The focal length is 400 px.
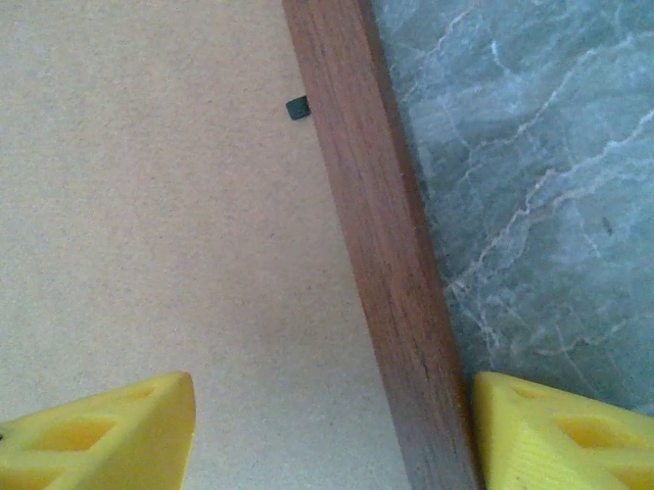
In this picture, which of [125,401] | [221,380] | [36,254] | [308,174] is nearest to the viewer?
[125,401]

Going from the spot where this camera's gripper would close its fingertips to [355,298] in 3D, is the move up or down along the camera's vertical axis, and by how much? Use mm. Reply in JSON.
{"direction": "up", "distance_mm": 21}

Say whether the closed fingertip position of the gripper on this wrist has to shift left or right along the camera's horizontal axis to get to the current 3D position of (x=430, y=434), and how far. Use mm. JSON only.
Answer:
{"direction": "right", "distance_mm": 22}

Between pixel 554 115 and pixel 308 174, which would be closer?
pixel 554 115

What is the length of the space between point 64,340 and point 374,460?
4.69 inches

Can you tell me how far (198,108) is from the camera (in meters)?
0.110

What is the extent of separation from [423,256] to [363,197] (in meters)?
0.018

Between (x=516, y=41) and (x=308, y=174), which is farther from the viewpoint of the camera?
(x=308, y=174)

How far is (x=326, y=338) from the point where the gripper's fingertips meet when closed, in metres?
0.017

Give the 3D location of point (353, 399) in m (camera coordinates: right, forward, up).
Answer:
(0.006, 0.108, -0.043)

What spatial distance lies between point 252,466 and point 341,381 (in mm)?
46

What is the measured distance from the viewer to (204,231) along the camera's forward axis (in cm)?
11.6

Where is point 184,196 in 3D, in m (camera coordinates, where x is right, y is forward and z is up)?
(-0.043, 0.117, 0.013)

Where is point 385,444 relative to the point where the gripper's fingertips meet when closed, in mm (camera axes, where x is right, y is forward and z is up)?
(14, 14, -20)

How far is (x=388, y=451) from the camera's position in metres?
0.107

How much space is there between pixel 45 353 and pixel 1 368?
0.029 meters

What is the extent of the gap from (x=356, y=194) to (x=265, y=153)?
1.24 inches

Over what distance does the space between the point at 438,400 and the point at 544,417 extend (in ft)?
0.076

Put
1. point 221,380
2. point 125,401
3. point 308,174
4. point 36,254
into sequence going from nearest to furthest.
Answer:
point 125,401, point 308,174, point 221,380, point 36,254

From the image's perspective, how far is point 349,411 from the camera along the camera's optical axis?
0.109 m

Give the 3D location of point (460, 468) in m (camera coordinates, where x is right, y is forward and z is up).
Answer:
(0.029, 0.088, -0.050)

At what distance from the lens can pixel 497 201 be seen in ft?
0.284

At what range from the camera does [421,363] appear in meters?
0.088

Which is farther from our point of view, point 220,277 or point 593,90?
point 220,277

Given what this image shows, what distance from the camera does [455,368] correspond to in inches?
3.51

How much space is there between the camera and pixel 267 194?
0.351 feet

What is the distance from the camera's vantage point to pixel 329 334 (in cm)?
10.7
